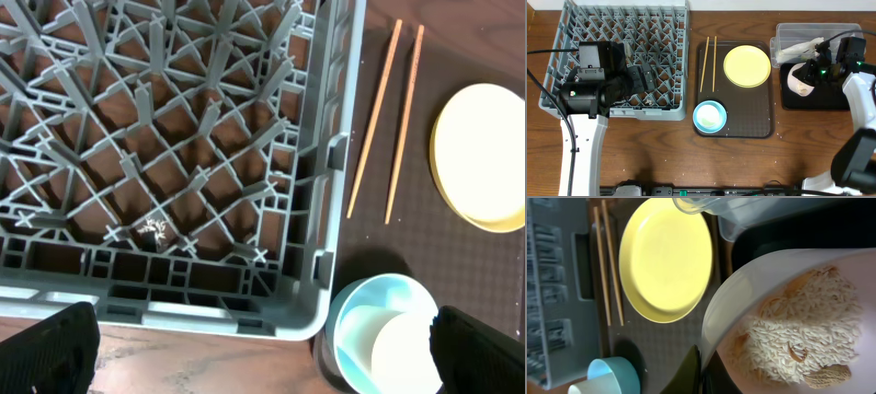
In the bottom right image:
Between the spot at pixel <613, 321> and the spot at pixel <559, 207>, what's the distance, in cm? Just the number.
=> 25.7
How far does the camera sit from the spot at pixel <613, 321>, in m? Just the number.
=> 0.366
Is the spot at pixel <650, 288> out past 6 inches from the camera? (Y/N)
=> Y.
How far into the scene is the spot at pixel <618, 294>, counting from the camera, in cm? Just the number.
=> 34.3
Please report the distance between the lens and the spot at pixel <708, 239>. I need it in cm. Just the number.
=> 20.6
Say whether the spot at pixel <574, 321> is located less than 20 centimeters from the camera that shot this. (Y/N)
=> N.
